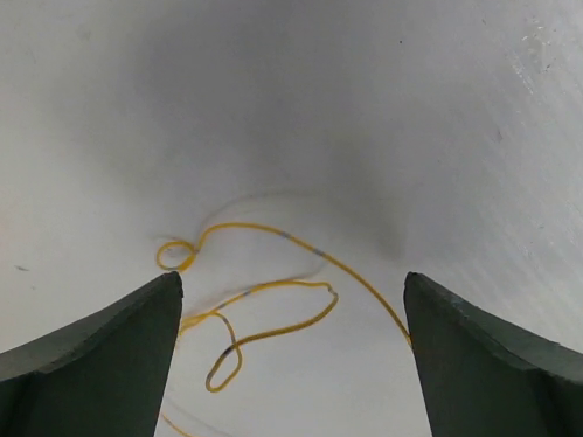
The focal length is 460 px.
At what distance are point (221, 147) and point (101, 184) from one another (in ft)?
0.177

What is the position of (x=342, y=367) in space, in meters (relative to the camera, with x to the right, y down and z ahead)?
(0.022, 0.066, 0.201)

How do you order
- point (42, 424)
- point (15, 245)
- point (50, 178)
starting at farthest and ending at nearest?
point (15, 245) > point (50, 178) > point (42, 424)

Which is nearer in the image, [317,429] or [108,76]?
[108,76]

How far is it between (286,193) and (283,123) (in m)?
0.025

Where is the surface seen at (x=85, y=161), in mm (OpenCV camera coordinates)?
(-71, -19, 158)

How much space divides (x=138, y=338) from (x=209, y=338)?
0.333ft

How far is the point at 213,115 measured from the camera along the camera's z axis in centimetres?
13.2

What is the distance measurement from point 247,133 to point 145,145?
0.119 ft

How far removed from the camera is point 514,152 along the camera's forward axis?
115 mm

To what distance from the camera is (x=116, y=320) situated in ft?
0.336

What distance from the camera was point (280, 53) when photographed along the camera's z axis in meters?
0.115

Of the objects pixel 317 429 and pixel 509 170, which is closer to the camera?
pixel 509 170

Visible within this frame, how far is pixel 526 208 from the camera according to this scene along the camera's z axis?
12.5 centimetres

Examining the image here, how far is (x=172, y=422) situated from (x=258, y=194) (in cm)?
21.5

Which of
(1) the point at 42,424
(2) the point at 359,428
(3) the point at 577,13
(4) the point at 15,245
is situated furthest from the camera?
(2) the point at 359,428

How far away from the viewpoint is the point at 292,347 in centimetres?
20.0

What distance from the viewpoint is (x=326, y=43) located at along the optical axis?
11.1 cm

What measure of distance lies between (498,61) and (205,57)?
7.2cm

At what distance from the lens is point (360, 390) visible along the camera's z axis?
0.210 meters

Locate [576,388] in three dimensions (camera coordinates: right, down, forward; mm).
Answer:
(39, 23, 61)

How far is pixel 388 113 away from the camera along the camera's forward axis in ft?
0.386

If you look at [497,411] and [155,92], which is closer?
[497,411]
